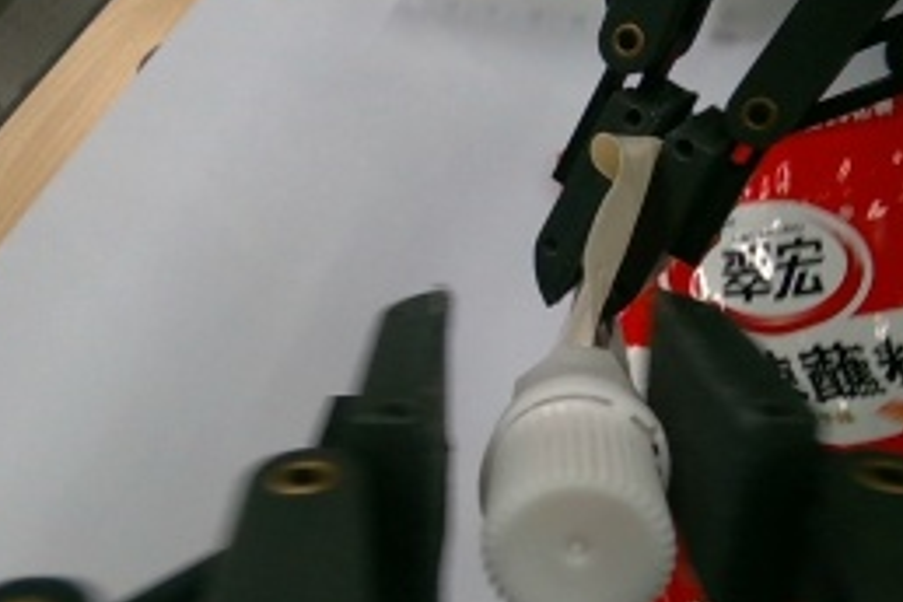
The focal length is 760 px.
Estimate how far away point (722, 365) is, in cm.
8.5
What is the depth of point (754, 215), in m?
0.331
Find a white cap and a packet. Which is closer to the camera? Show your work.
White cap: at (579, 533), depth ≈ 7.4 cm
Packet: at (838, 267), depth ≈ 31.4 cm
Comparison: 7.4 < 31.4
Closer to the camera: white cap
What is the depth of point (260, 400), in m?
0.327
